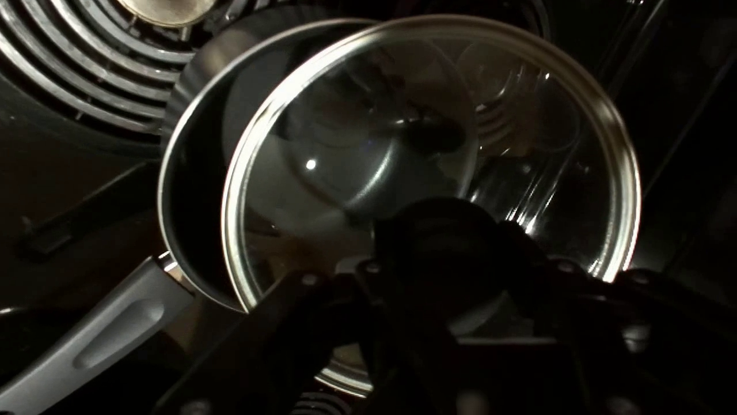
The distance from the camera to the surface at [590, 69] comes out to 41 centimetres.
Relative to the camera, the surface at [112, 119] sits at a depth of 26 centimetres.
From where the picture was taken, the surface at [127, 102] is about 26 centimetres away.
